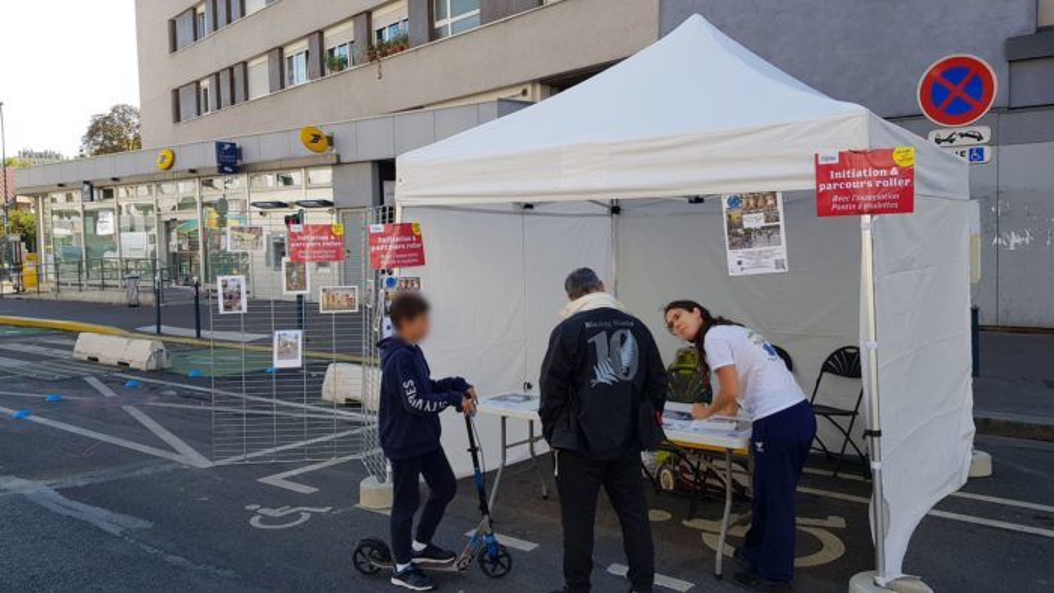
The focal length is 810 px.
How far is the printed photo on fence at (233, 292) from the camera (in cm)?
658.2
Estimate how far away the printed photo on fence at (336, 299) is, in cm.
638.7
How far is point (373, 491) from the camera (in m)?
5.69
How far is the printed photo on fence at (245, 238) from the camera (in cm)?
652.7
